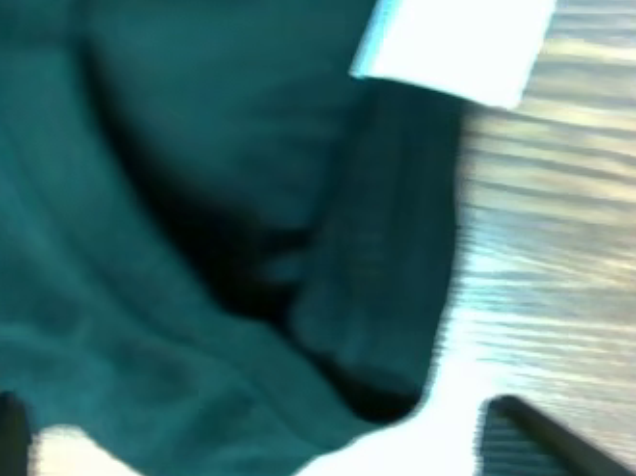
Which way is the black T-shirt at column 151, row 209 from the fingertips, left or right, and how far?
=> For the black T-shirt at column 151, row 209: 3.4 centimetres to the left.
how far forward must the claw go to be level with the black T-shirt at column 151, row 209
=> 11.2 centimetres more.
